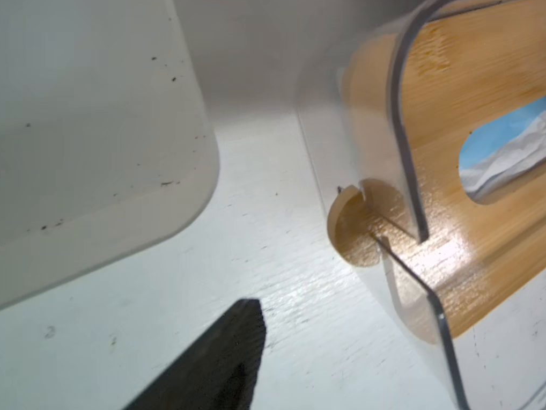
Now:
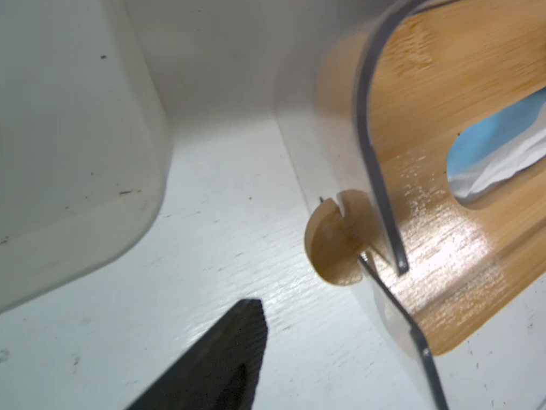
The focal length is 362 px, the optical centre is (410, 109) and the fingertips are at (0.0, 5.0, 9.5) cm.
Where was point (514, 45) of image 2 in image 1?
[522, 54]
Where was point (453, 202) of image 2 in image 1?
[463, 195]
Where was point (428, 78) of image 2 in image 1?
[446, 79]
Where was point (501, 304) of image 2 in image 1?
[502, 296]
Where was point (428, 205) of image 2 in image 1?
[441, 197]
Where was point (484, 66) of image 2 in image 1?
[495, 71]
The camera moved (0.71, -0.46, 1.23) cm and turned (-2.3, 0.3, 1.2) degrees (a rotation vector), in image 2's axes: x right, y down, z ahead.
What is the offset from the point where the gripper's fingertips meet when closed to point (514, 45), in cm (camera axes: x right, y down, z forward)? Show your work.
Same point in image 1: (522, 54)
Lens distortion: small
Without the rotation = (522, 54) rotated by (2.3, -0.3, -1.2) degrees = (519, 37)
Shift in y = 37 - 45 = -8 px, too small to triangulate
Depth ≈ 12.1 cm
Right of the camera = (x - centre x) × depth / focal length = (514 - 410) × 12.1 / 362 = 3.5 cm
Down from the camera = (y - centre y) × depth / focal length = (45 - 109) × 12.1 / 362 = -2.1 cm
From the fingertips = (right, down, depth) - fingertips = (3.5, -2.1, 12.1) - (0.0, 5.0, 9.5) = (3.5, -7.1, 2.6) cm
If I closed now, would that point be between the fingertips? no
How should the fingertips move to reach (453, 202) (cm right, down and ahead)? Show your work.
Same point in image 1: (463, 195)
Lens distortion: small
Without the rotation = (463, 195) rotated by (2.3, -0.3, -1.2) degrees = (462, 179)
Shift in y = 179 - 202 = -23 px
Pixels from centre = 179 - 109 = 70 px
Depth = (focal length × move down - pixels from centre × move ahead) / shift = (362 × (-0.46) - 70 × 1.23) / (-23) = (-166.52 - 86.1) / (-23) = -252.62 / (-23) = 11.0 cm
Right of the camera ≈ 1.3 cm
Down from the camera ≈ 2.6 cm
From the fingertips = (right, down, depth) - fingertips = (1.3, 2.6, 11.0) - (0.0, 5.0, 9.5) = (1.3, -2.4, 1.5) cm
If I closed now, would that point be between the fingertips? no
